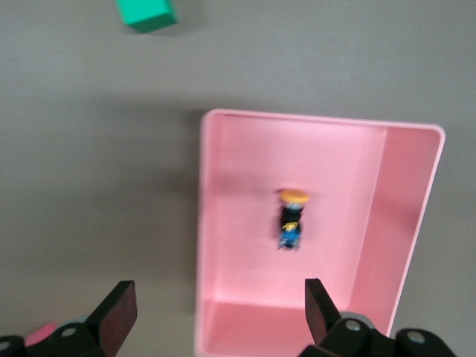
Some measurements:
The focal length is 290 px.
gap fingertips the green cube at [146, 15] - 292 millimeters
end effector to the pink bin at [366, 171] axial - 237 millimeters
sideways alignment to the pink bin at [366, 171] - right by 187 millimeters
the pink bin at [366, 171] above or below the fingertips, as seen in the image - above
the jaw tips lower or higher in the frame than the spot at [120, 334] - higher
